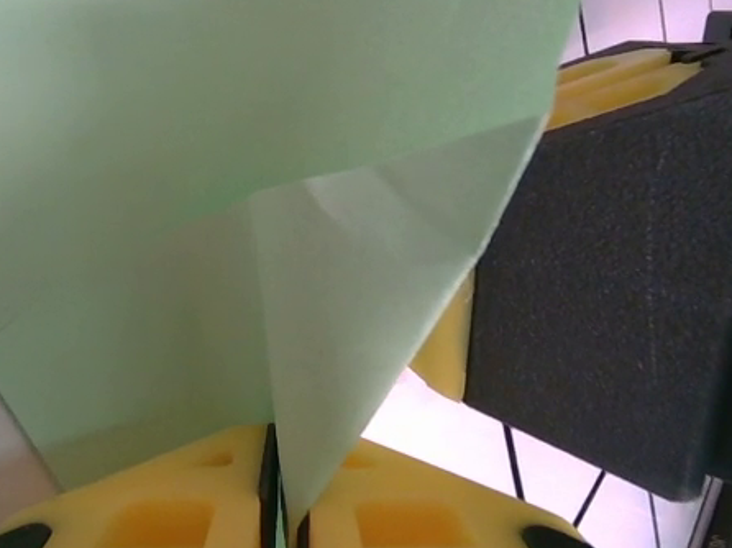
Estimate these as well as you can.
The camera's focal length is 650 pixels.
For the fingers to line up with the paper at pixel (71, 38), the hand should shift 1 in left.
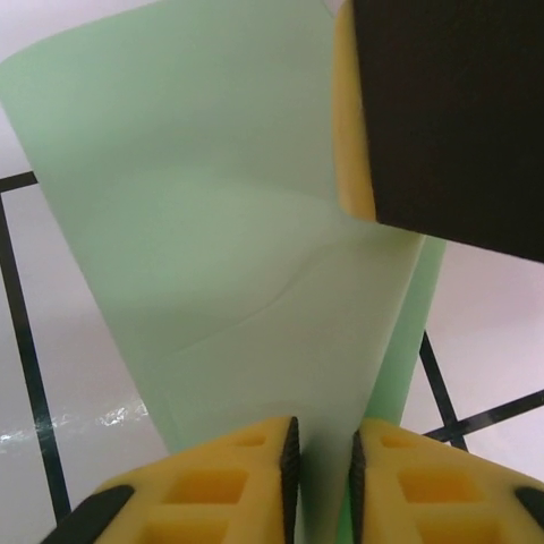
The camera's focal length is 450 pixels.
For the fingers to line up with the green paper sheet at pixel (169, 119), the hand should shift 2 in left.
